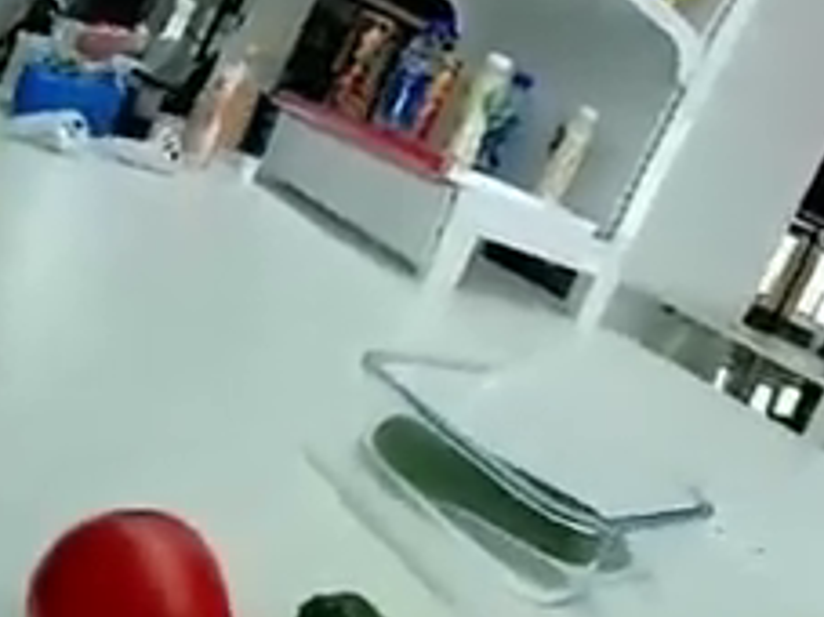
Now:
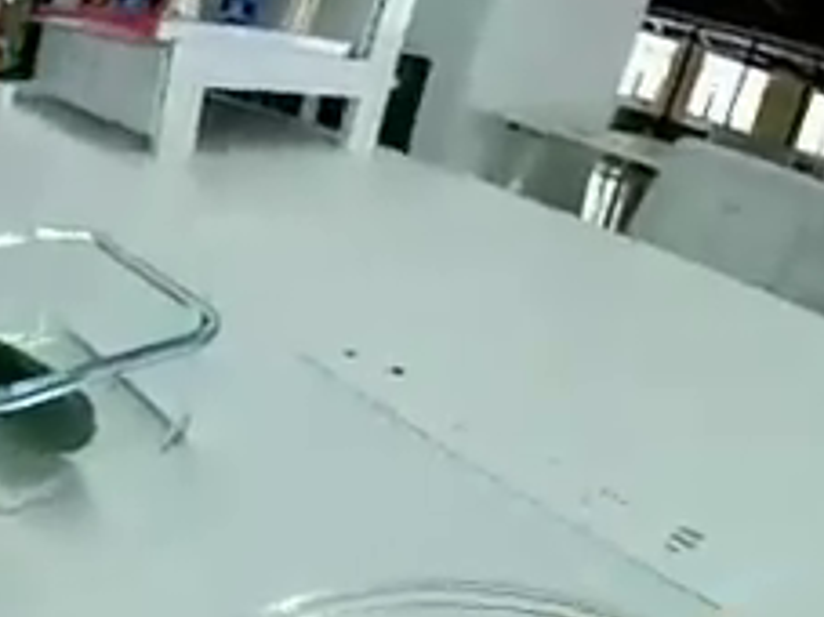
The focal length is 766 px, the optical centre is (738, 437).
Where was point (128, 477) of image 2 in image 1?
[617, 597]
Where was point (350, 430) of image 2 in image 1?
[749, 591]
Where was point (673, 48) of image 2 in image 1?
[793, 245]
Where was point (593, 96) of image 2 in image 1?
[736, 291]
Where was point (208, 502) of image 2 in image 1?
out of view
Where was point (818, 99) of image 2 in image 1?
out of view
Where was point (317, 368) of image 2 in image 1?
[695, 536]
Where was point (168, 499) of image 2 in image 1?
out of view
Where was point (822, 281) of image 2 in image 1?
out of view
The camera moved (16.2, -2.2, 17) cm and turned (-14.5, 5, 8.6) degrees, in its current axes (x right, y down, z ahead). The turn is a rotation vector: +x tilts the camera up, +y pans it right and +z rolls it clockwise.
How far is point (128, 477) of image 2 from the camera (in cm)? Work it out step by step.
Match in image 1: (617, 597)
Lens distortion: too large to triangulate
Depth ~ 24.6 cm
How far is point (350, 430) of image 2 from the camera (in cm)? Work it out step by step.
Match in image 1: (749, 591)
Lens distortion: too large to triangulate
Depth ~ 34.7 cm
